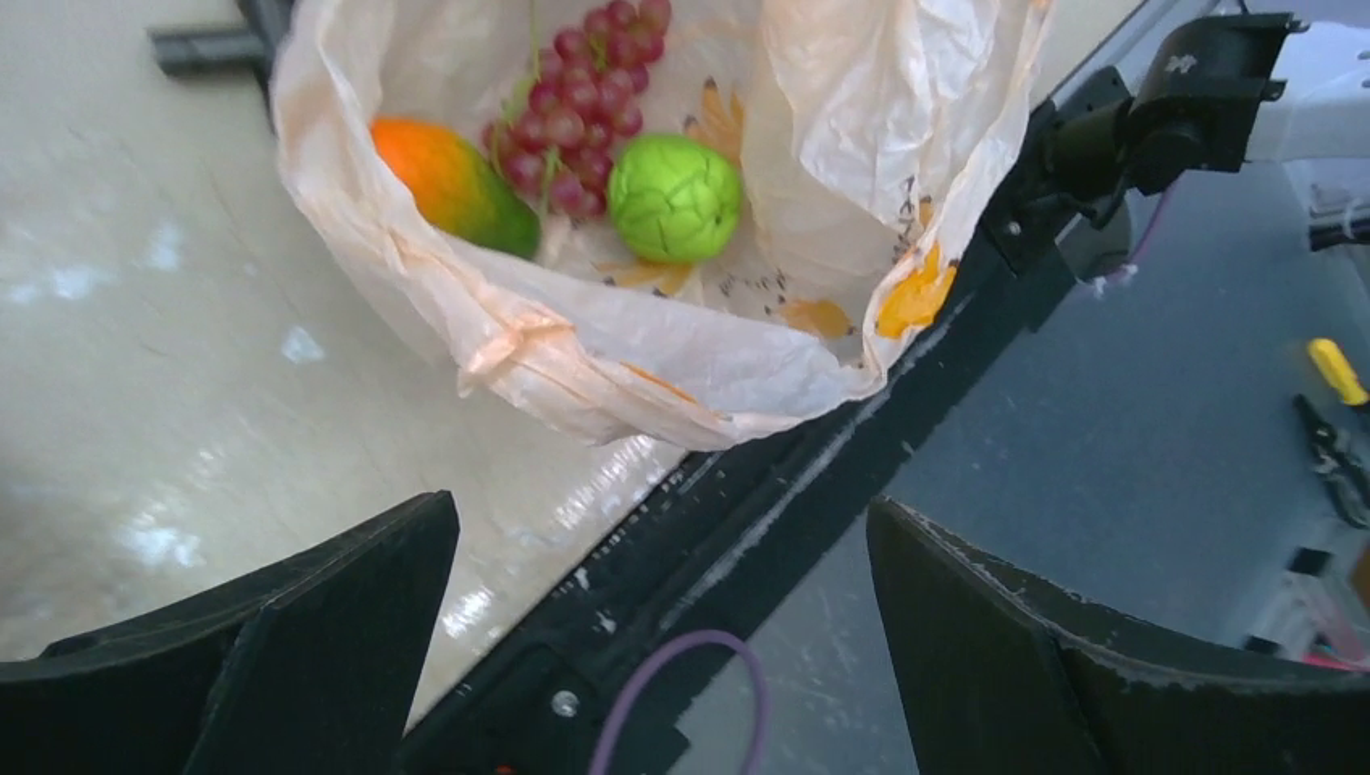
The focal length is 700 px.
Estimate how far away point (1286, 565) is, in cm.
66.2
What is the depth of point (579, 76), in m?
0.346
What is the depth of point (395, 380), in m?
0.352
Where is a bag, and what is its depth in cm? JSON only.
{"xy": [858, 97], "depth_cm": 29.7}
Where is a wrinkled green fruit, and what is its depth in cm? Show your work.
Location: (672, 181)
Opposite edges: (608, 198), (742, 198)
Size in pixels = 742 - 608 = 134 px
Physical size: about 6.9 cm
Depth = focal length * physical size / size in pixels = 700 * 6.9 / 134 = 36.0 cm
